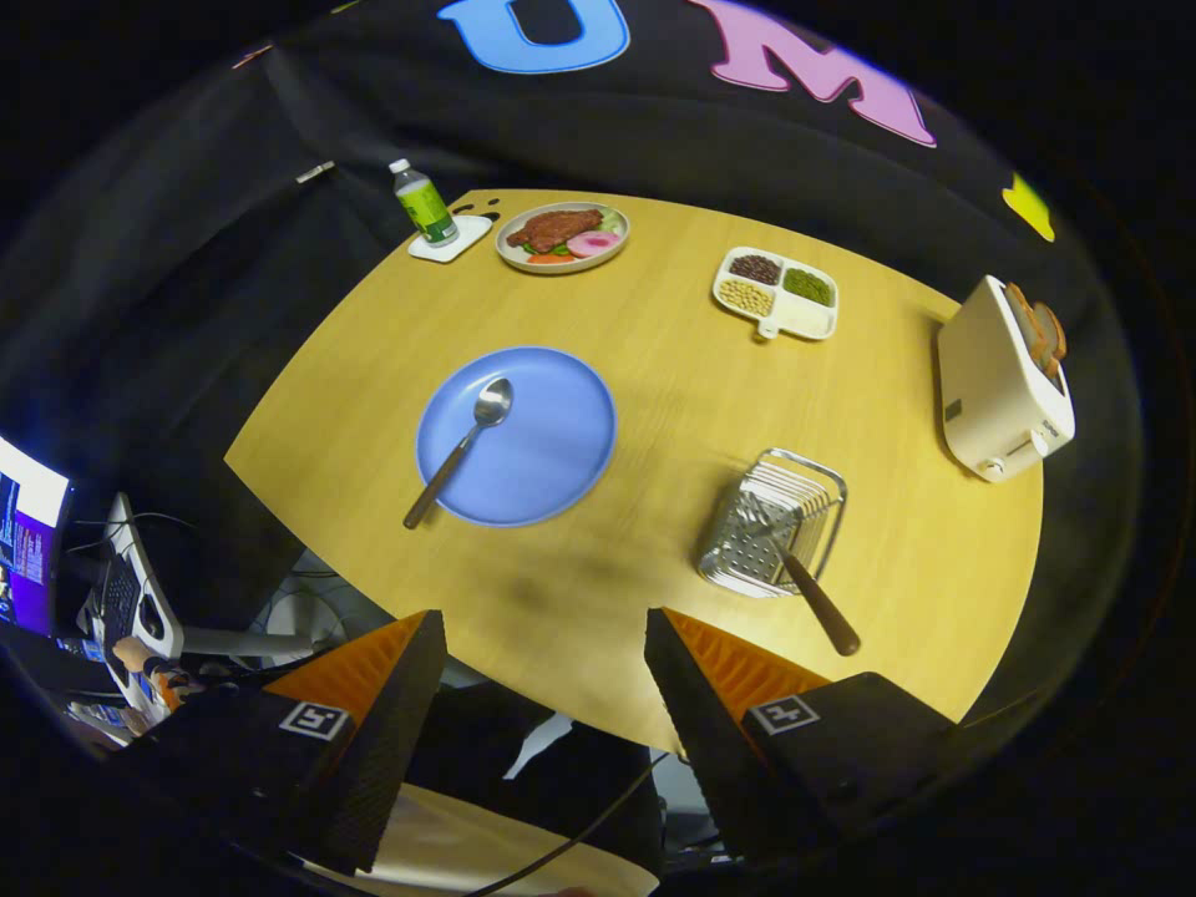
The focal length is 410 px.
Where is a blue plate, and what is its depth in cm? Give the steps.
Position in the image: (551, 455)
Edges: (416, 437), (616, 437)
Size in pixels = 616 − 416 = 200 px
Actual size ≈ 19.9 cm
Depth = focal length × actual size / size in pixels = 410 × 19.9 / 200 = 40.8 cm
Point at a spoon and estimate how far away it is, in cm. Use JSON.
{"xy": [464, 449], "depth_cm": 38.4}
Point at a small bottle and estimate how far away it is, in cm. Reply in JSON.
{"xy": [422, 202], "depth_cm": 48.4}
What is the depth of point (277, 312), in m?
0.765
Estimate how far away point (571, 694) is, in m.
0.293
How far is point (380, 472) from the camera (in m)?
0.419
